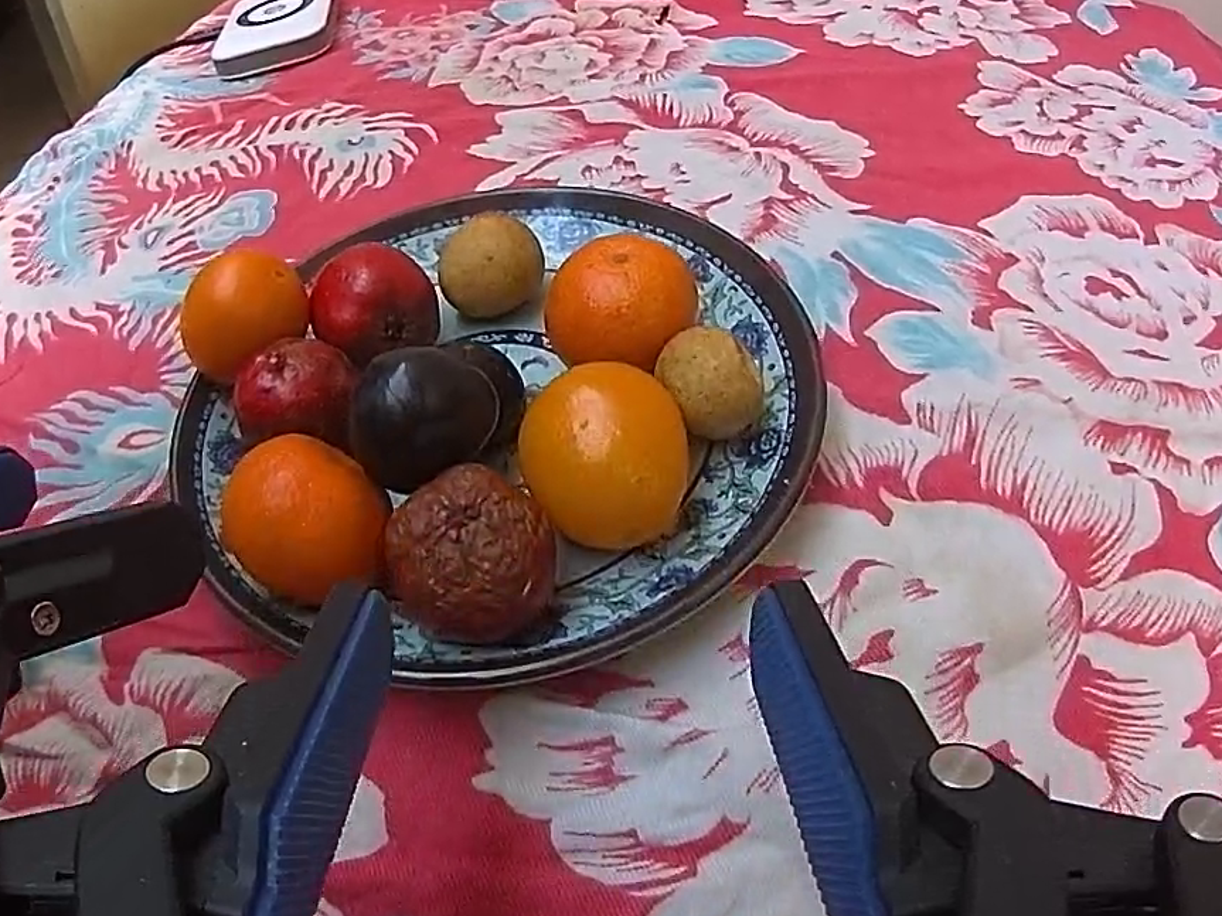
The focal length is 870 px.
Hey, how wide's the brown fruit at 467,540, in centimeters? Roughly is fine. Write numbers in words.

three centimetres

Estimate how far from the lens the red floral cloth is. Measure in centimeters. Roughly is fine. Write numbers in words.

sixteen centimetres

